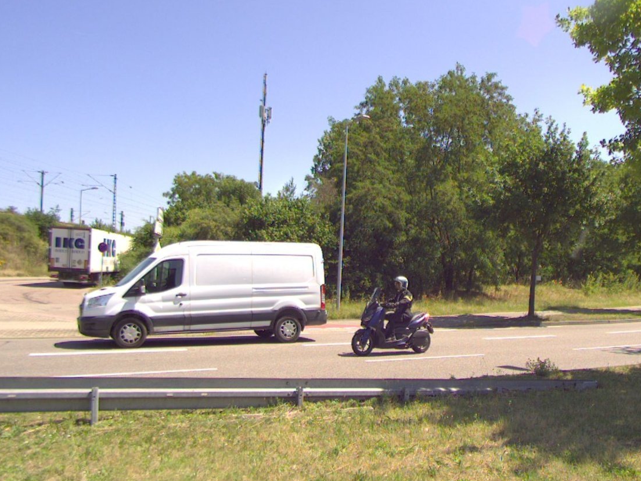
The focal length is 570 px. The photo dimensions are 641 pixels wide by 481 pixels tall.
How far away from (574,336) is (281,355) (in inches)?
366

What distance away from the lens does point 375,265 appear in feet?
108

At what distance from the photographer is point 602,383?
7.47 metres

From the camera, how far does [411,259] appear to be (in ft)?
104

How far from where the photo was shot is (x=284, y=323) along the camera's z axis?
580 inches

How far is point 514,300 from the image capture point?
30656 mm

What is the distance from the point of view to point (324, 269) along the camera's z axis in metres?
15.3

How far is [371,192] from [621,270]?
89.5ft

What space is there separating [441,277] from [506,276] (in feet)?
25.8

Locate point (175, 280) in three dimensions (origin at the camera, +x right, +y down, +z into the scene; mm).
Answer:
(-3373, 912, 13817)

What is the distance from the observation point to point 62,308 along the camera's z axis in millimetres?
23386

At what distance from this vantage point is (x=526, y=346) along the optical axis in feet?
43.2

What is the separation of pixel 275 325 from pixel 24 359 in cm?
580

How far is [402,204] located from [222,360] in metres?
23.2

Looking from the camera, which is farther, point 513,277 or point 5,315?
point 513,277

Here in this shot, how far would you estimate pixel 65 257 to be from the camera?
132 ft

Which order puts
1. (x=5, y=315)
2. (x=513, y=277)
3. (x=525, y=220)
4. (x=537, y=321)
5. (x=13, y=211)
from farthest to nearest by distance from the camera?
(x=13, y=211) > (x=513, y=277) > (x=525, y=220) > (x=537, y=321) > (x=5, y=315)

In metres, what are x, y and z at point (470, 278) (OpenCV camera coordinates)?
(9.70, 2.36, 36.24)

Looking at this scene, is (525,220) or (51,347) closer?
(51,347)

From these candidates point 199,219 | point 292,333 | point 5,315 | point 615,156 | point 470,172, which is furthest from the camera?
point 470,172

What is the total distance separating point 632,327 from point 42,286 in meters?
33.3

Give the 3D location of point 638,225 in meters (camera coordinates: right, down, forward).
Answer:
(17.05, -0.81, 29.26)

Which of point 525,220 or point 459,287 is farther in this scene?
point 459,287
